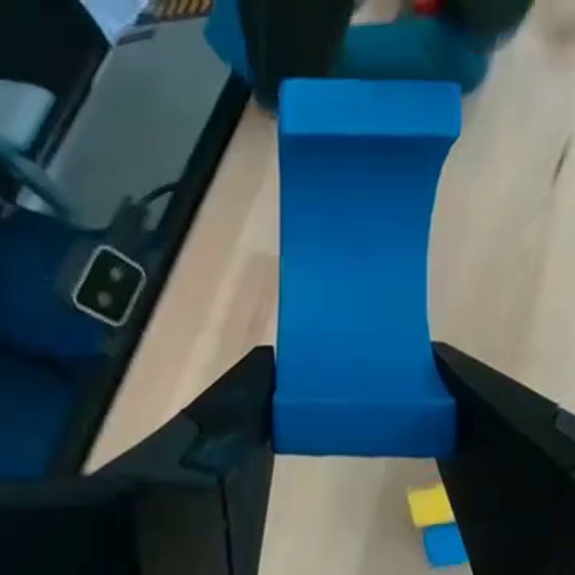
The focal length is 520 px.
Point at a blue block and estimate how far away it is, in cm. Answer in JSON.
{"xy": [363, 240], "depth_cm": 10.1}
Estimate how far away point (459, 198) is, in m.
0.294
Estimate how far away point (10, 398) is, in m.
0.718
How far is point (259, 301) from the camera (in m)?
0.324
